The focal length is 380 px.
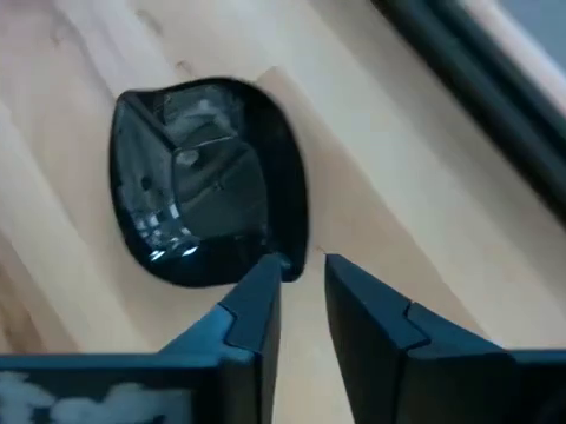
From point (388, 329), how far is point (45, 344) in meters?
0.191

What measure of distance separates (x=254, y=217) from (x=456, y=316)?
0.095 m

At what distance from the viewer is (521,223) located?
16.4 cm

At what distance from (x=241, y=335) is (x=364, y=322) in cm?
2.6

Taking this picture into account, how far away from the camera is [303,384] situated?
0.558ft

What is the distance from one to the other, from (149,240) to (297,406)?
0.097m

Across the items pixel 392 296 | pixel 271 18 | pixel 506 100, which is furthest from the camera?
pixel 271 18

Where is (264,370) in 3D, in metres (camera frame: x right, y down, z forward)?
(-0.003, 0.028, 0.068)

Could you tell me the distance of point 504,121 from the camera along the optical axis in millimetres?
156

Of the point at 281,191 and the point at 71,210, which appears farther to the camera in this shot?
the point at 71,210

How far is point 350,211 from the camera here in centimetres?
17.5

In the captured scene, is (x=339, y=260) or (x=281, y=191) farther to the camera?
(x=281, y=191)

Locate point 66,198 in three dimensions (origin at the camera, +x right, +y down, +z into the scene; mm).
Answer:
(-113, -7, 196)

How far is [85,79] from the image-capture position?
20.2 centimetres

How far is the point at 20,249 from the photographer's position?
0.197 m

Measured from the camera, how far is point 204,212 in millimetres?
161

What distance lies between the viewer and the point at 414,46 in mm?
175

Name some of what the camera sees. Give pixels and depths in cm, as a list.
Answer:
- rounded black plate (208,180): 16.2 cm
